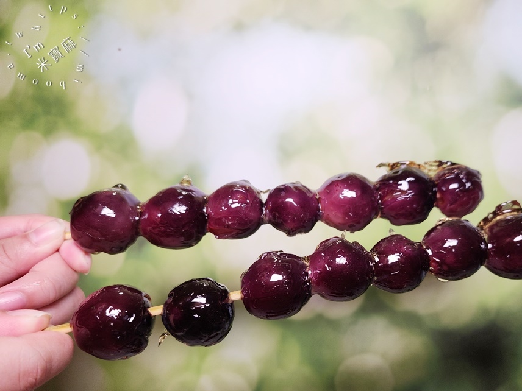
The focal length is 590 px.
The real-world width of the purple grape at [113, 322] is close to 2.8 cm.
